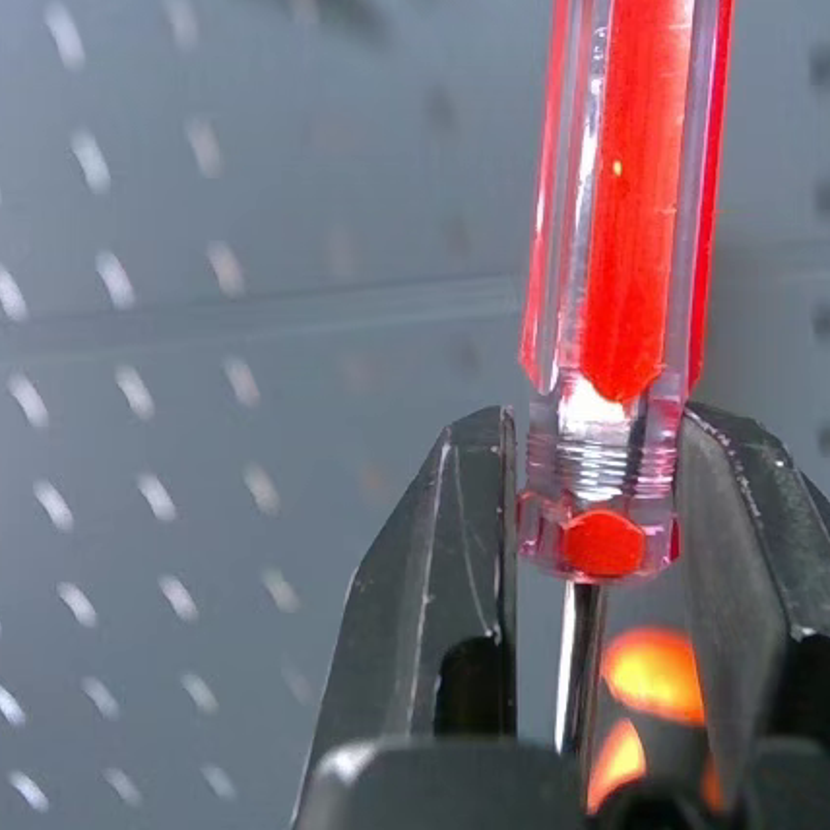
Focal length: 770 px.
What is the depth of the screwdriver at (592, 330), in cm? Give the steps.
True size ≈ 2.4 cm
Endpoints: (522, 324), (702, 341)
Size in the image = √((702 - 522)² + (341 - 324)²) = 181 px
Depth = focal length · true size / size in the image = 770 · 2.4 / 181 = 10.2 cm
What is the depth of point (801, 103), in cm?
15.3
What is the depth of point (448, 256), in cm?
16.0
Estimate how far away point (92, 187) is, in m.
0.154
